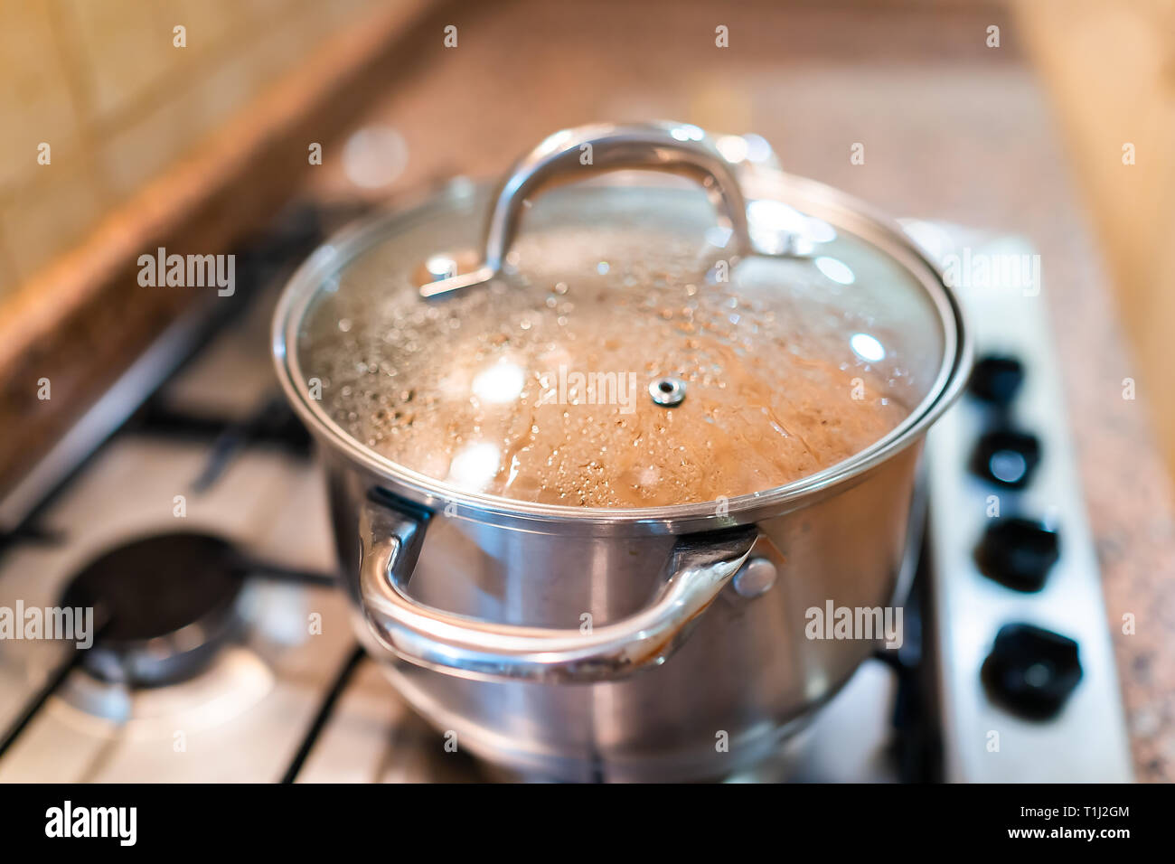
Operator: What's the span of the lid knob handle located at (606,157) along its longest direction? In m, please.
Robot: 0.119 m
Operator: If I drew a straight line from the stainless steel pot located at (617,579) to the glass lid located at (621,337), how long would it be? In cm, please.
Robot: 9.6 cm
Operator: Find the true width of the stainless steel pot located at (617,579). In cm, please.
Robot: 22.7 cm
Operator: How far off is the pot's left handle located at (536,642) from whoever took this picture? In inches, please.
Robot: 16.6 in
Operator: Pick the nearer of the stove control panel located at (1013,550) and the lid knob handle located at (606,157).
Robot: the lid knob handle
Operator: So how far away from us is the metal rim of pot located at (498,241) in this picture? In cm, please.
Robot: 53.6 cm
